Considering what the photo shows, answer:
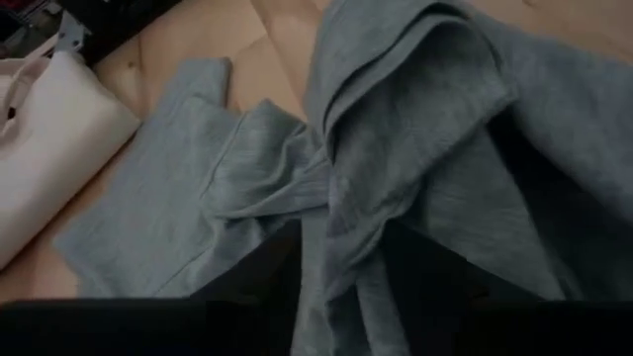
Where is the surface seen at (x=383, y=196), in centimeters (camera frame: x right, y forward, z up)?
(2.2, 10.8, -0.5)

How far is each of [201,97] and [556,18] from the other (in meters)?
0.25

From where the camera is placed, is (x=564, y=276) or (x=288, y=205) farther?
(x=288, y=205)

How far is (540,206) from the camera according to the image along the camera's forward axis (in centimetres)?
12.7

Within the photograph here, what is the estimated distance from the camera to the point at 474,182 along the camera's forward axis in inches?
4.22

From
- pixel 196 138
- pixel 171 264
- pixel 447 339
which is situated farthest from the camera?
pixel 196 138

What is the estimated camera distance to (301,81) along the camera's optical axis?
0.23 meters

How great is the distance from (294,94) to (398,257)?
0.17 metres

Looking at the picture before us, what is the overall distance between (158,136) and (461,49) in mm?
247

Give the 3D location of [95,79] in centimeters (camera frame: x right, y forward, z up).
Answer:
(-22.1, 31.3, 10.0)

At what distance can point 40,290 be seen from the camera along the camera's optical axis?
24.2 cm

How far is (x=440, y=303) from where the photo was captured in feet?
0.22

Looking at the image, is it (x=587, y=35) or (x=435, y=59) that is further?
(x=587, y=35)

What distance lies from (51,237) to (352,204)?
0.946 feet

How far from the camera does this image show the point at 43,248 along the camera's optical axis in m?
0.27

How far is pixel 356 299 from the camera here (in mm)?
119

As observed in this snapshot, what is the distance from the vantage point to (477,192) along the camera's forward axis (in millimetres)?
107
